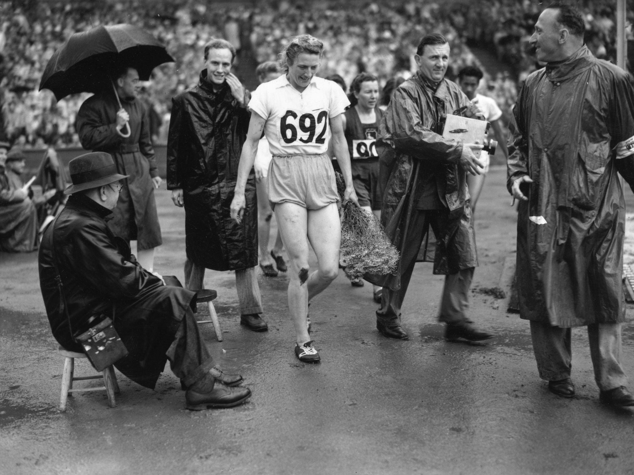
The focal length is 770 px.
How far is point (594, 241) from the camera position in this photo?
13.6ft

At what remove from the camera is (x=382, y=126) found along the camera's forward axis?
533 centimetres

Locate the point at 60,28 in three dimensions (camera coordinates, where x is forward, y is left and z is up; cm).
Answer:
(2064, 691, 563)

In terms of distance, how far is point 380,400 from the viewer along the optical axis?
427cm

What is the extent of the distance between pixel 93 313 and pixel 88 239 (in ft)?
1.37

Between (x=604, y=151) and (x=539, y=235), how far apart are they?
0.57 meters

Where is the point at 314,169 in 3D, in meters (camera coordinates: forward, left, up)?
(4.93, 0.01, 0.44)

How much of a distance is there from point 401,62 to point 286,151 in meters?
15.5

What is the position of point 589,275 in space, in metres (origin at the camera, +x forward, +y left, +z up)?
(4.18, -1.49, -0.21)

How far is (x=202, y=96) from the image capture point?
5660 millimetres

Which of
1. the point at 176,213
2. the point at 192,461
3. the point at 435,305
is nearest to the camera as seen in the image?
the point at 192,461

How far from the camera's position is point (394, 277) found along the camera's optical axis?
5277 mm

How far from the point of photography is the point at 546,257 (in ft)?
13.8

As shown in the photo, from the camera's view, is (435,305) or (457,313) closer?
(457,313)

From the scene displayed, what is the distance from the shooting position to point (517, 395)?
4316mm

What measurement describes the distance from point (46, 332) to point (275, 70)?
3.27 metres

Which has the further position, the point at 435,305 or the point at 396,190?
the point at 435,305

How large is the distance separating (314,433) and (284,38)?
17.9 m

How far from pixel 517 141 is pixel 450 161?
0.65 metres

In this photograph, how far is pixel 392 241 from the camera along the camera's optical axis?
5293mm

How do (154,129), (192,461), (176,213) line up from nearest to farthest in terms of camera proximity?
(192,461) < (176,213) < (154,129)

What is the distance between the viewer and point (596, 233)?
4141 millimetres
